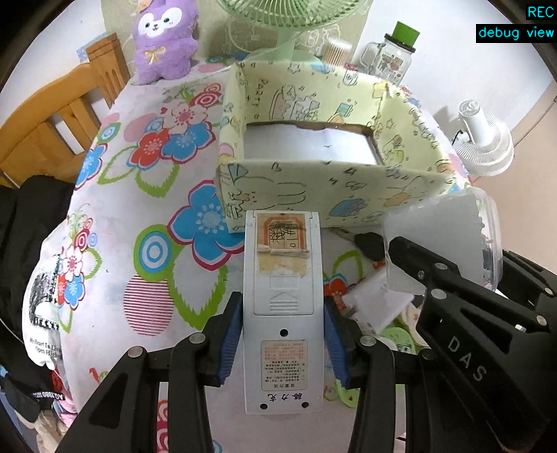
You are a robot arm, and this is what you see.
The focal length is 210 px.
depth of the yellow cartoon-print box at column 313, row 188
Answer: 13.2cm.
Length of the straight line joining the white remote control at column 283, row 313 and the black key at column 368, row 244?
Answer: 14.3cm.
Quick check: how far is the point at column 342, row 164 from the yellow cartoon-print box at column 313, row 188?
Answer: 2.4cm.
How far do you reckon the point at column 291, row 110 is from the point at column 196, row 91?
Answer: 19.3cm.
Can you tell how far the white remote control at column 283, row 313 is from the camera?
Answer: 10.7cm.
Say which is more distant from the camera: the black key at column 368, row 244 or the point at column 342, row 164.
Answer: The black key at column 368, row 244.
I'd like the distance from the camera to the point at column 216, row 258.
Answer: 18.8cm.
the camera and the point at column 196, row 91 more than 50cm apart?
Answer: No.
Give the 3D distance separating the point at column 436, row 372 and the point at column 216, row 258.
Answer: 18.1cm.
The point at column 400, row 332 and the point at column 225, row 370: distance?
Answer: 18.3cm.
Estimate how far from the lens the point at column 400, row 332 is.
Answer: 17.7cm.
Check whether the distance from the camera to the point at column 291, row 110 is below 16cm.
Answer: No.
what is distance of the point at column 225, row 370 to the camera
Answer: 7.0cm.
